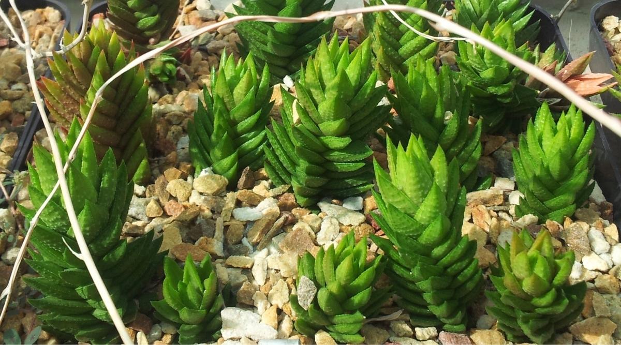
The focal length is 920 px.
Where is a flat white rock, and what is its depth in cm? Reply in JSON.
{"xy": [245, 325], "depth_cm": 33.9}
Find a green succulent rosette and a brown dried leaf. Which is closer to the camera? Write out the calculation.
Green succulent rosette: at (426, 236), depth ≈ 31.3 cm
Brown dried leaf: at (575, 67), depth ≈ 40.6 cm
Compare the depths: 31.3 < 40.6
Answer: green succulent rosette
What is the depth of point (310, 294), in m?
0.324
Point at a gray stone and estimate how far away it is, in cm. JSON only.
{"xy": [342, 213], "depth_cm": 37.8}
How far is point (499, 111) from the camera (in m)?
0.404
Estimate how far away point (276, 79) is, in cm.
43.5
